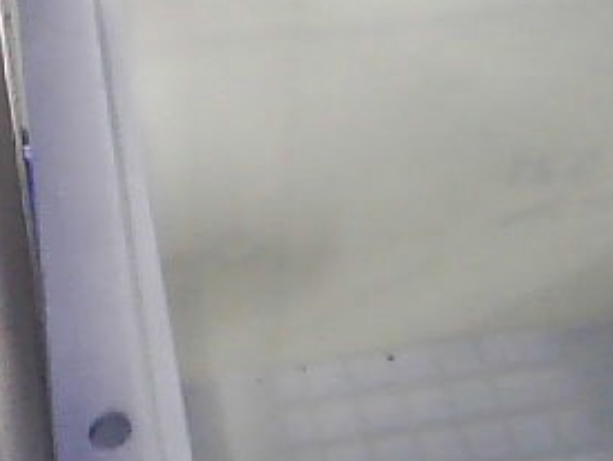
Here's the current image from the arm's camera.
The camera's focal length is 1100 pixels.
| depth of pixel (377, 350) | 414 mm. |
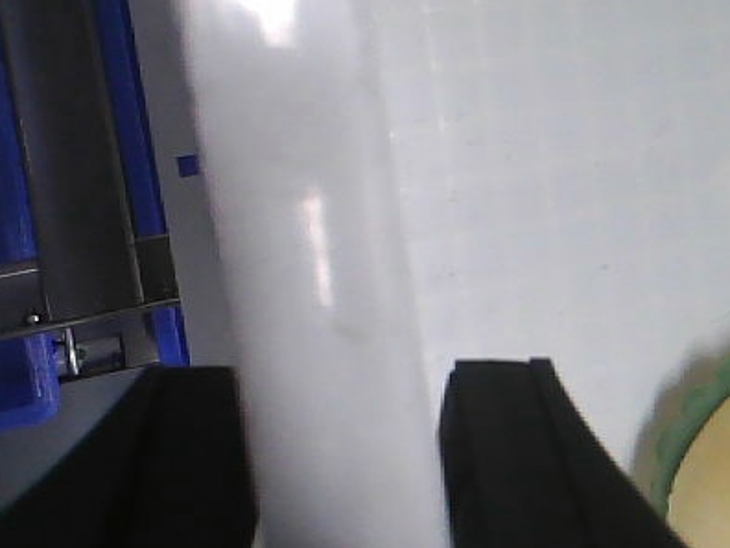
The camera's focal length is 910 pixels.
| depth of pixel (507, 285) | 302 mm. |
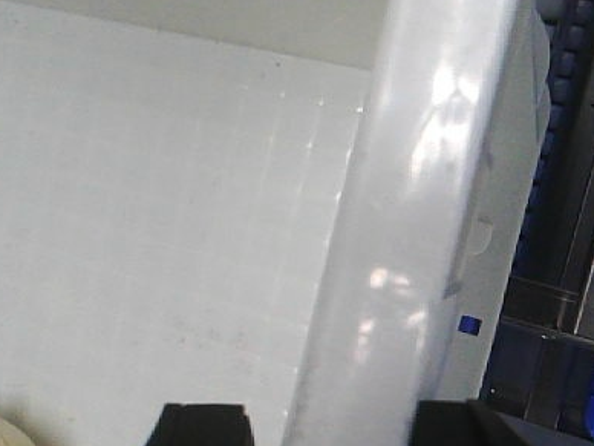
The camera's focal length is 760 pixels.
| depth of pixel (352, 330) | 95 mm. |
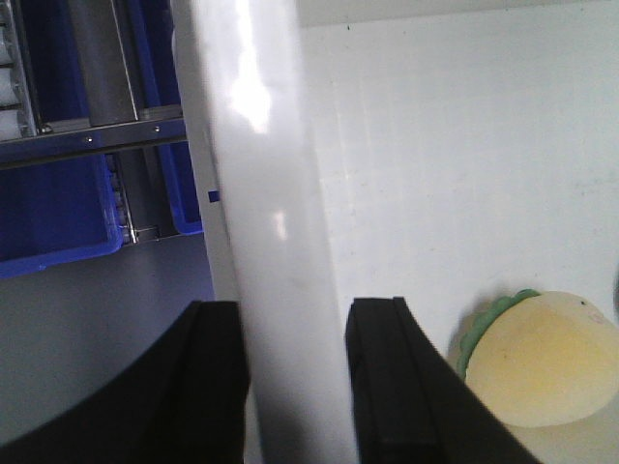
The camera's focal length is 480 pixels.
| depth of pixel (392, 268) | 300 mm. |
